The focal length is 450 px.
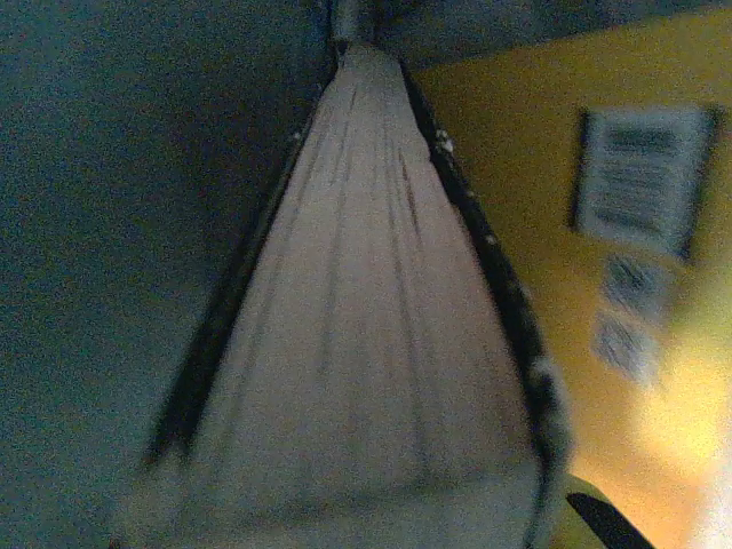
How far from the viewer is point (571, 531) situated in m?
0.06

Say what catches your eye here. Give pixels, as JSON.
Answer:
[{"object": "black book", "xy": [366, 343]}, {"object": "orange-yellow book", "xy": [606, 286]}]
